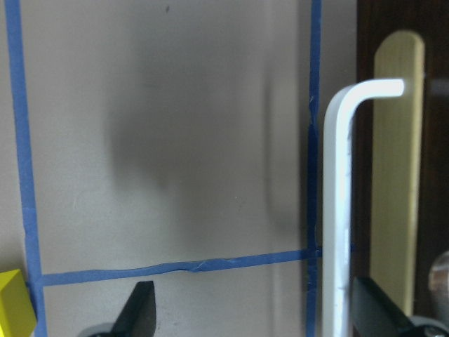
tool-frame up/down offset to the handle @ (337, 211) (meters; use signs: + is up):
+0.029
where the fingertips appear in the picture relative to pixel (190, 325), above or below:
above
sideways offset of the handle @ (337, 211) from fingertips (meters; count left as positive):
-0.053
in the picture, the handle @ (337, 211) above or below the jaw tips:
above
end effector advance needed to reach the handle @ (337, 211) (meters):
0.035
